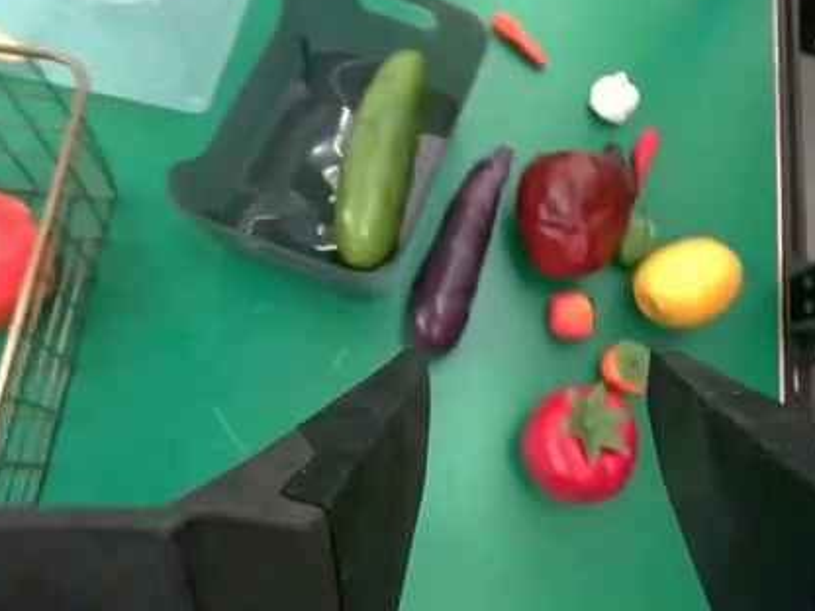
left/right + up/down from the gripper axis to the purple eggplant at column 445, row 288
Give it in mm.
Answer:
35 mm to the left and 93 mm down
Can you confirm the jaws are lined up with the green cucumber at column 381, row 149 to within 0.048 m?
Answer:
nope
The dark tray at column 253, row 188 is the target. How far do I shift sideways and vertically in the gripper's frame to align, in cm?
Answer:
16.9 cm to the left and 4.4 cm down
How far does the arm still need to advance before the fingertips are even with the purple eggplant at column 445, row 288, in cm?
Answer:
26.9 cm
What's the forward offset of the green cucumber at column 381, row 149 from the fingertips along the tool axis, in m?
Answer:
0.315 m
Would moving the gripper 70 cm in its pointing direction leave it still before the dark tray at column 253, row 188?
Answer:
nope
